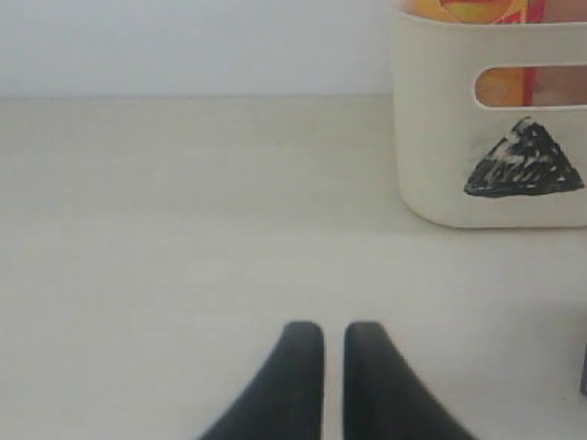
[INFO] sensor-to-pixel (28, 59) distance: 703 mm.
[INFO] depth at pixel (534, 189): 451 mm.
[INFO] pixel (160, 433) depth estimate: 358 mm.
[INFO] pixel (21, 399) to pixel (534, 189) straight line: 317 mm.
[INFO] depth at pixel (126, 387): 386 mm.
